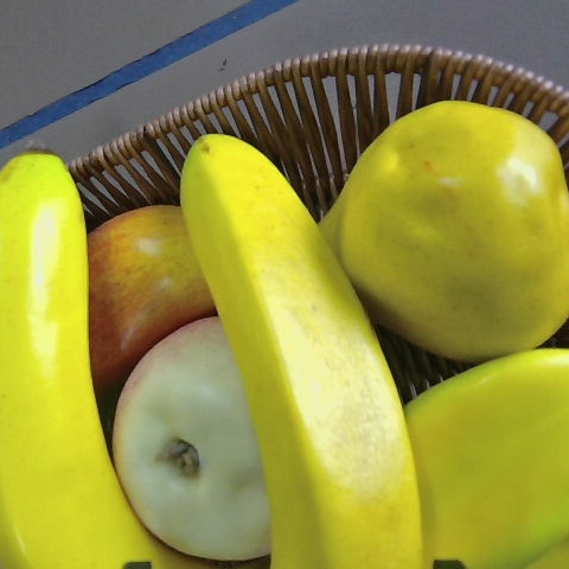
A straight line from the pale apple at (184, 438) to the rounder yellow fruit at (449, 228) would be 3.8 inches long.
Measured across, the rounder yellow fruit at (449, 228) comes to 2.4 inches.
